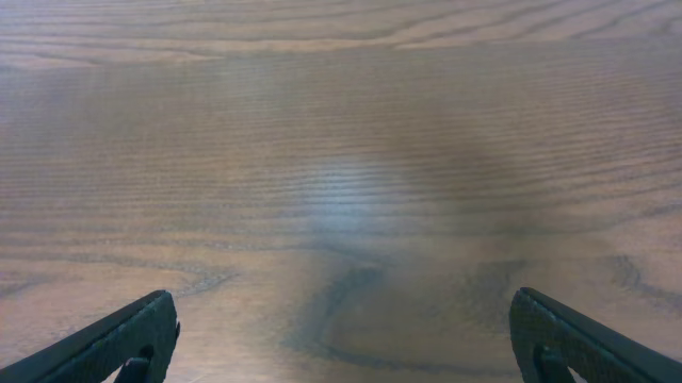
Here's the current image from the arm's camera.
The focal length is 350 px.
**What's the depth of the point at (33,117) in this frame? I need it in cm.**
approximately 25 centimeters

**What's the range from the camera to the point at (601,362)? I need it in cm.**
approximately 6 centimeters

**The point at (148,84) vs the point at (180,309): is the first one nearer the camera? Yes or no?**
no

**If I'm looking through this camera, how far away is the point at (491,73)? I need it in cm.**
approximately 26 centimeters

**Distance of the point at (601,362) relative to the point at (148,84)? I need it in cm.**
approximately 30 centimeters

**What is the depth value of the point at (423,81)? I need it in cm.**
approximately 26 centimeters

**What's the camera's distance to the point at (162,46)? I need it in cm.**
approximately 29 centimeters

